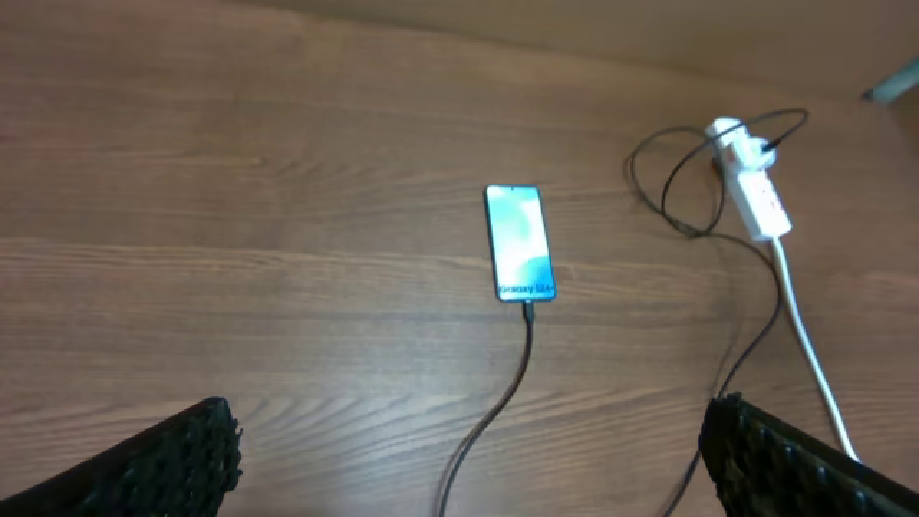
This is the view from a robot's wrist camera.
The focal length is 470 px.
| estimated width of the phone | 7.3 cm |
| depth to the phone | 58.3 cm |
